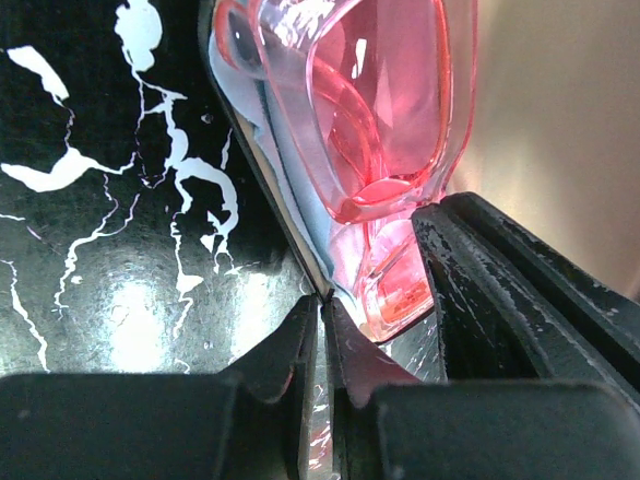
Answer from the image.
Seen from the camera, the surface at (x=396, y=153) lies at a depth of 12.4 cm.
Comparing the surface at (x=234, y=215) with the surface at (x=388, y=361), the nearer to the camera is the surface at (x=388, y=361).
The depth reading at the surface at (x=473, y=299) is 9.8 cm.
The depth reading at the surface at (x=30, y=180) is 8.9 cm.
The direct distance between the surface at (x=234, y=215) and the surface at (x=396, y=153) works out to 5.0 cm.
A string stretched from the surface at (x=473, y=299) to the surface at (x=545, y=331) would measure 1.7 cm.
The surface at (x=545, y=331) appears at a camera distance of 8.6 cm.
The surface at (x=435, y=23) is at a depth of 10.8 cm.
